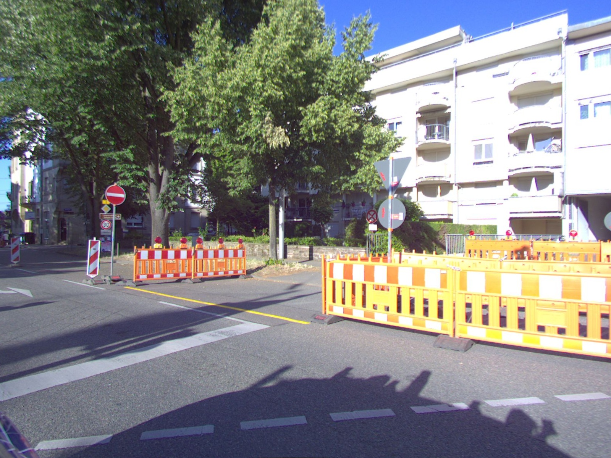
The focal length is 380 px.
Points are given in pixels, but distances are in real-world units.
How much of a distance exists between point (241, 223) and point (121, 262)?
1670cm

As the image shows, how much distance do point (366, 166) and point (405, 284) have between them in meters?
7.49

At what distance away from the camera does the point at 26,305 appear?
7.75 meters

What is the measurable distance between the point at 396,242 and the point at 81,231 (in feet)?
130

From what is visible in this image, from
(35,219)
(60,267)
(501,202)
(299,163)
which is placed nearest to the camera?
(299,163)

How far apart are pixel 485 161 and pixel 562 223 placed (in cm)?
696

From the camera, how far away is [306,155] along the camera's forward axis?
13.9m

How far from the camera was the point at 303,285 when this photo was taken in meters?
11.8

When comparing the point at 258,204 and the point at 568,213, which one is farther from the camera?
the point at 258,204

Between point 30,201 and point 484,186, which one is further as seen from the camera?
point 30,201

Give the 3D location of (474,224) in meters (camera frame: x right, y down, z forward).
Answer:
(10.49, -0.27, 23.89)

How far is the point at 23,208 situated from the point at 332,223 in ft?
135

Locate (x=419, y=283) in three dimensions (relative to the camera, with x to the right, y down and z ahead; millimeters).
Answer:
(1663, 764, 5600)

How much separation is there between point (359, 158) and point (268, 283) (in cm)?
507

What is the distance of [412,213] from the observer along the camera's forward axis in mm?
26266

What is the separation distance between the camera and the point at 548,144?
80.5 feet

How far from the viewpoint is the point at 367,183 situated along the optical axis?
13.1 meters

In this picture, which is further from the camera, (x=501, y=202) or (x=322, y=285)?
(x=501, y=202)

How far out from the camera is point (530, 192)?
76.5 feet

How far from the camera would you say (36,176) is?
45745 millimetres

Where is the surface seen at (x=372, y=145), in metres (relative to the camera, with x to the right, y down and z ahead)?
(2.20, -2.64, 12.53)

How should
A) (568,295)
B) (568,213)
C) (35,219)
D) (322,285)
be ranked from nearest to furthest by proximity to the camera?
(568,295)
(322,285)
(568,213)
(35,219)

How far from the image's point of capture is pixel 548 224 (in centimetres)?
2709
